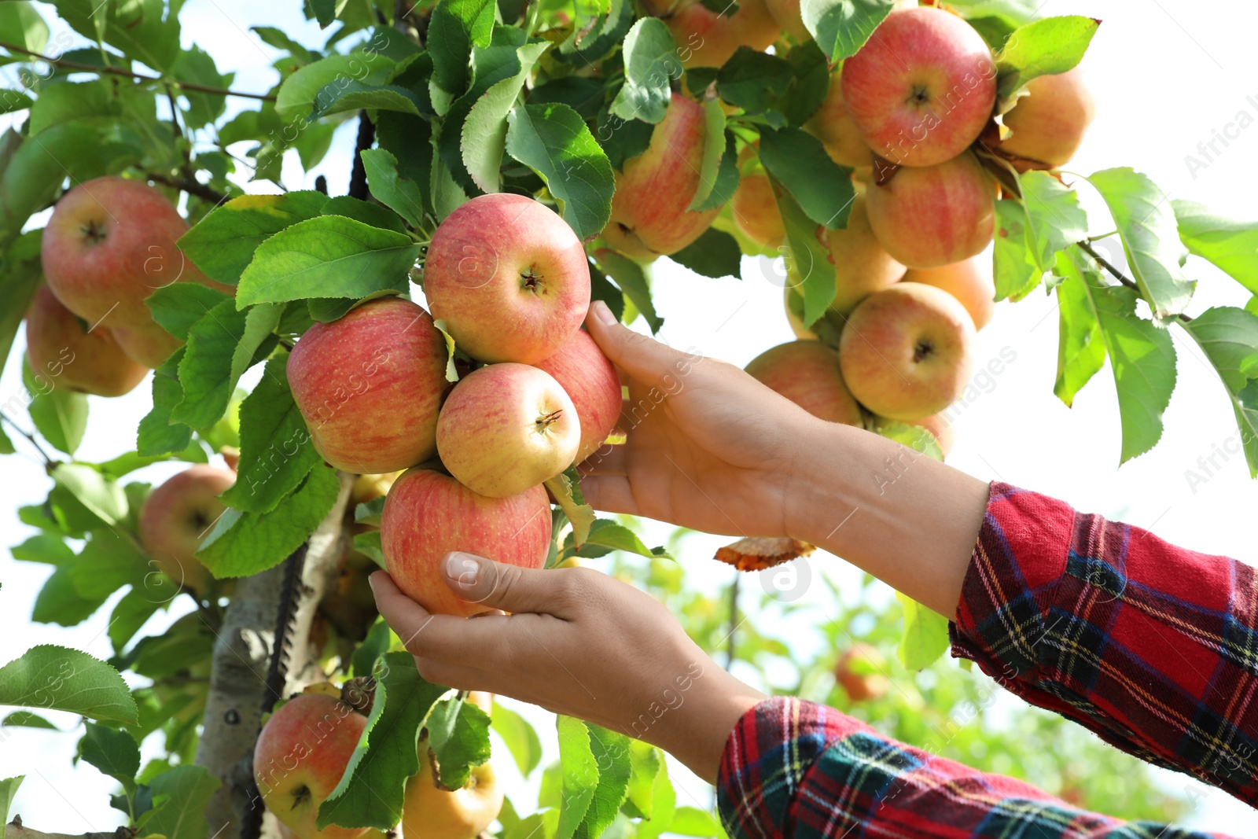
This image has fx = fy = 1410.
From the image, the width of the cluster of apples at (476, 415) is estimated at 134 mm.
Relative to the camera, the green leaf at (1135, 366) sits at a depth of 710 mm.
